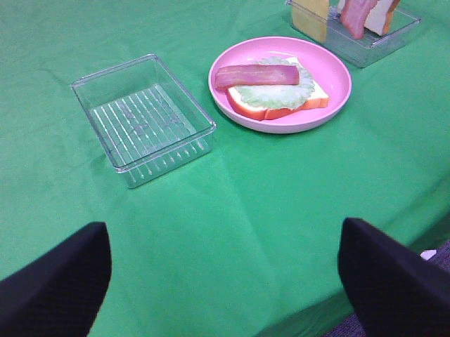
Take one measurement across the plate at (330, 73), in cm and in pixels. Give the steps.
Physical size ≈ 20.7 cm
Edge pixels: (209, 84), (351, 84)
Size in pixels = 351 - 209 = 142 px
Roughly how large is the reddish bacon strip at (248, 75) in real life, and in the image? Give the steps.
Physical size ≈ 12.5 cm
Edge pixels: (215, 77), (298, 73)
Size in pixels = √((298 - 215)² + (77 - 73)²) = 83 px
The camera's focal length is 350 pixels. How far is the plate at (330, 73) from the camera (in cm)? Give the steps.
Distance = focal length · physical size / size in pixels = 350 · 20.7 / 142 = 51.0 cm
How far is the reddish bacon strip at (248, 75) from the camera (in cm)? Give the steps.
Distance = focal length · physical size / size in pixels = 350 · 12.5 / 83 = 52.7 cm
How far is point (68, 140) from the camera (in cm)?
48.9
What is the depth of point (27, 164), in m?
0.46
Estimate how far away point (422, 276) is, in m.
0.08
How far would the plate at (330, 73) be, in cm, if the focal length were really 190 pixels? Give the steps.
Distance = focal length · physical size / size in pixels = 190 · 20.7 / 142 = 27.7 cm
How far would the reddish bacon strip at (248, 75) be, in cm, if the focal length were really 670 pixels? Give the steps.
Distance = focal length · physical size / size in pixels = 670 · 12.5 / 83 = 100.9 cm
